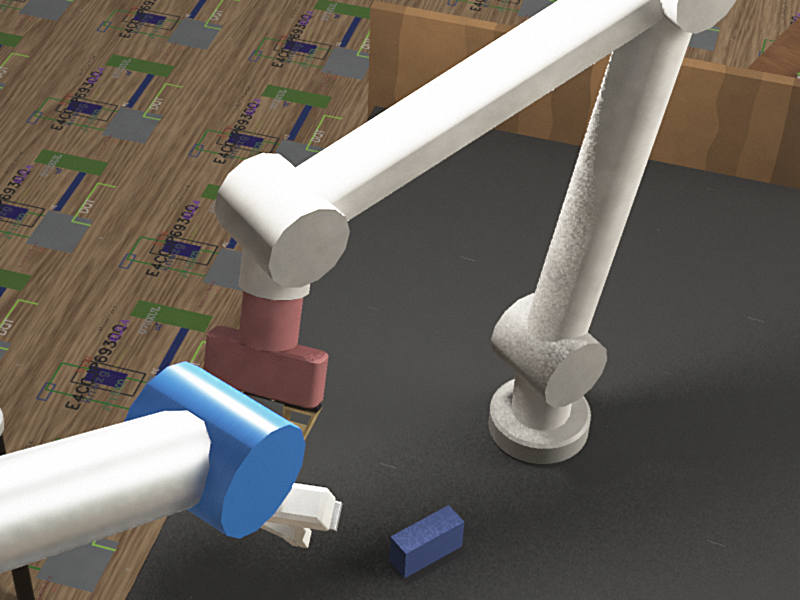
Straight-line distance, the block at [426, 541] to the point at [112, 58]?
7.6ft

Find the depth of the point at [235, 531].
3.8ft

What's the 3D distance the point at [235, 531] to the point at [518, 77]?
2.0ft

